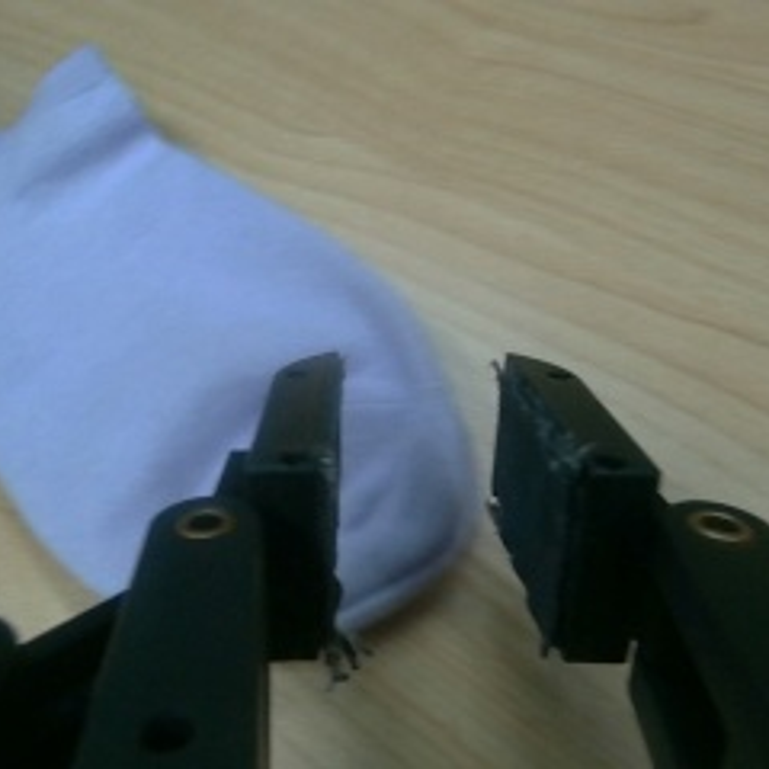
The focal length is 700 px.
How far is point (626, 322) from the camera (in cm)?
15.2
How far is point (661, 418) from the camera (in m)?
0.139
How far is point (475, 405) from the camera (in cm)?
14.1
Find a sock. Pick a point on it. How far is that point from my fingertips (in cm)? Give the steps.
Where the fingertips would meet: at (406, 424), depth: about 11.2 cm
Sock: at (84, 283), depth: about 16.5 cm
Forward = object depth - fingertip depth = 16.5 - 11.2 = 5.3 cm
Right of the fingertips: about -7.2 cm
Down from the fingertips: about -3.0 cm
Total distance = sqrt(forward^2 + right^2 + down^2) = sqrt(5.3^2 + (-7.2)^2 + (-3.0)^2) = 9.4 cm
